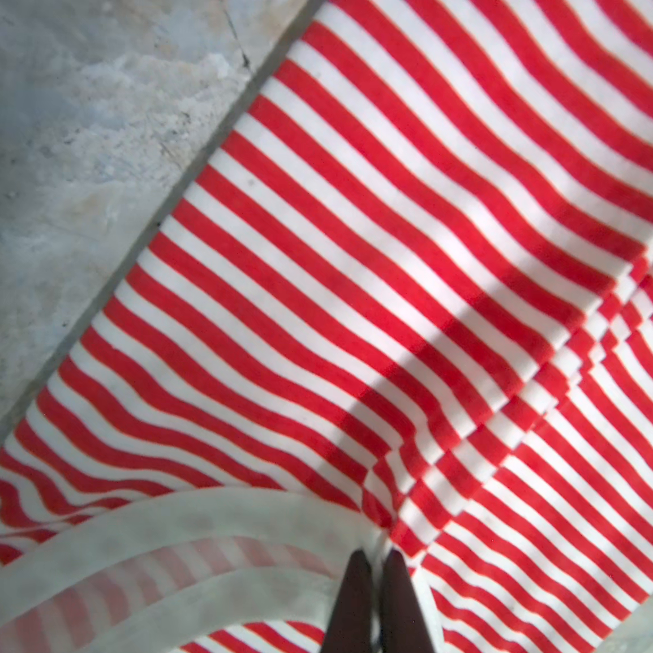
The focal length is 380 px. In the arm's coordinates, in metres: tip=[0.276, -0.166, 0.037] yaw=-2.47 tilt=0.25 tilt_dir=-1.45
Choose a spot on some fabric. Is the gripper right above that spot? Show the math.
Fabric: at (527, 276)
Going straight down, the gripper lands at: (366, 510)
Offset right in the image ≈ 0.045 m
Offset up in the image ≈ 0.063 m
Image right, in the arm's axes = (cos(yaw), sin(yaw)) = (cos(-2.47), sin(-2.47)) = (-0.783, -0.622)
Image up, in the arm's axes = (-sin(yaw), cos(yaw)) = (0.622, -0.783)
Move = offset right × image right + offset up × image up = 0.045 × (-0.783, -0.622) + 0.063 × (0.622, -0.783) = (0.004, -0.077) m
Goal = tip + move = (0.276, -0.166) + (0.004, -0.077) = (0.280, -0.243) m
Distance to move = √(0.004² + (-0.077)²) = 0.077 m
Lined up (within 0.02 m)? 0.077 ≥ 0.02, so no
